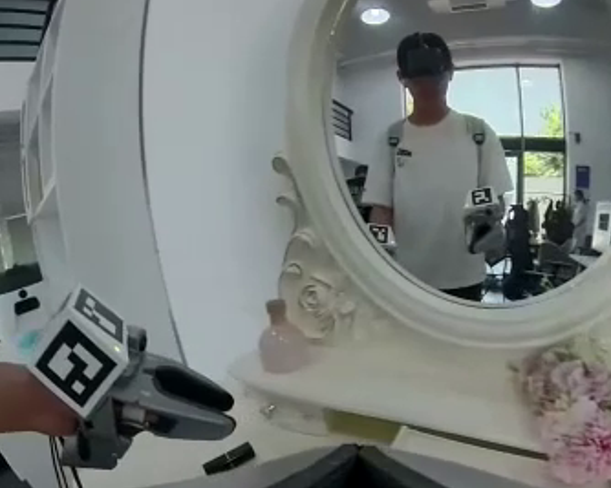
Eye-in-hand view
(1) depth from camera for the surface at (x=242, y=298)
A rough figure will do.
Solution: 0.62 m
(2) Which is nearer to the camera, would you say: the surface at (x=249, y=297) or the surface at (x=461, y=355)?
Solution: the surface at (x=461, y=355)
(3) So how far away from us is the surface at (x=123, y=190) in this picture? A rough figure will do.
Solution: 0.76 m
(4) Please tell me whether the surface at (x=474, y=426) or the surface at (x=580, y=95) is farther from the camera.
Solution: the surface at (x=580, y=95)
